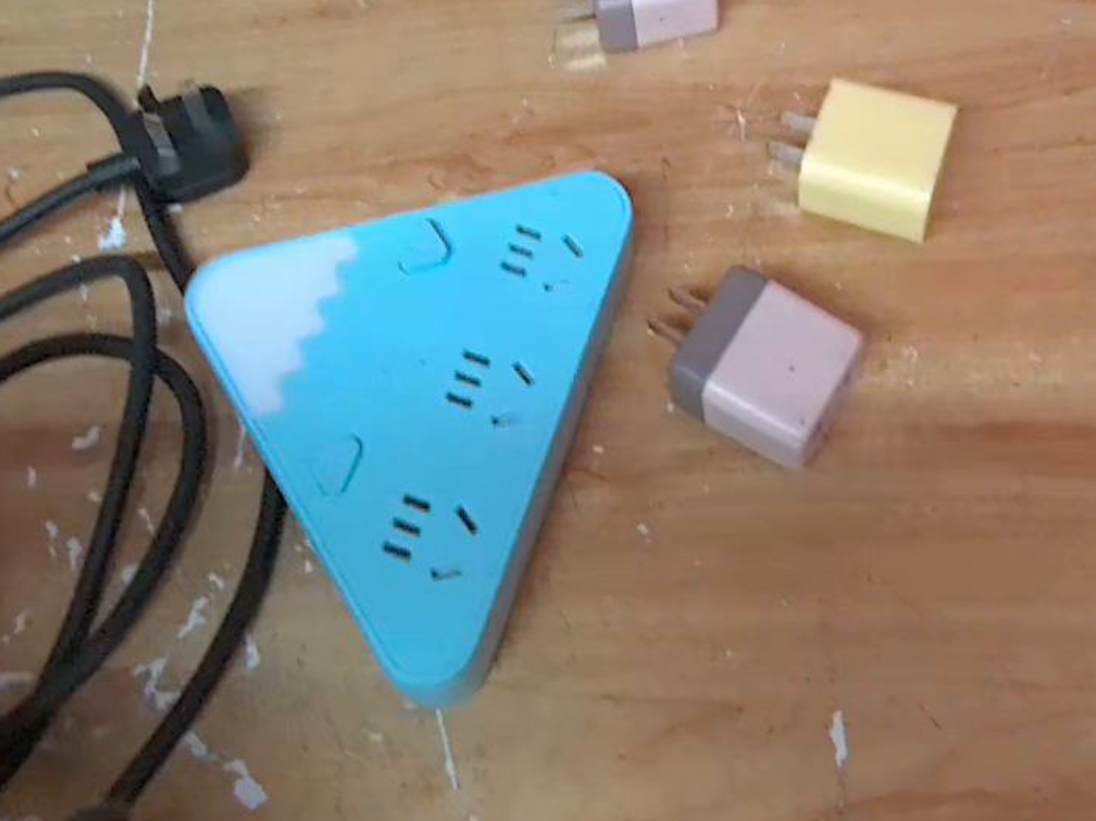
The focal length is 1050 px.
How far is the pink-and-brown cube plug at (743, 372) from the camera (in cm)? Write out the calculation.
True span ~ 4.4 cm
Opposite edges: (714, 427), (788, 290)
Apparent span = sqrt((788 - 714)**2 + (427 - 290)**2) = 156 px
Depth = focal length * true span / apparent span = 1050 * 4.4 / 156 = 29.6 cm
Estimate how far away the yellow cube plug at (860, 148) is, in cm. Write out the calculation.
True span ~ 4.4 cm
Opposite edges: (840, 223), (877, 86)
Apparent span = sqrt((877 - 840)**2 + (223 - 86)**2) = 142 px
Depth = focal length * true span / apparent span = 1050 * 4.4 / 142 = 32.5 cm
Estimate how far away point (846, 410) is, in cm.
32.2
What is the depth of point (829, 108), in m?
0.348
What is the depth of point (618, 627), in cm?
29.7
